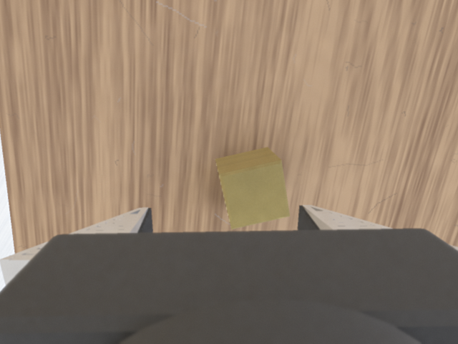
How far do the fingertips need to slide left or right to match up with the cube?
right by 1.3 centimeters

How far do the fingertips need to slide left or right to match up with the spot at column 62, row 136?
left by 7.9 centimeters

How far do the fingertips need to slide left or right to match up with the spot at column 117, row 180?
left by 5.4 centimeters

How far do the fingertips need to slide left or right to match up with the spot at column 189, row 216?
left by 1.7 centimeters

Robot, how far up or down in your own frame do you need to shift to line up with the spot at column 117, row 180?
up by 0.2 centimeters

How far must the jaws travel forward to reach the level of the cube?
1.6 centimeters

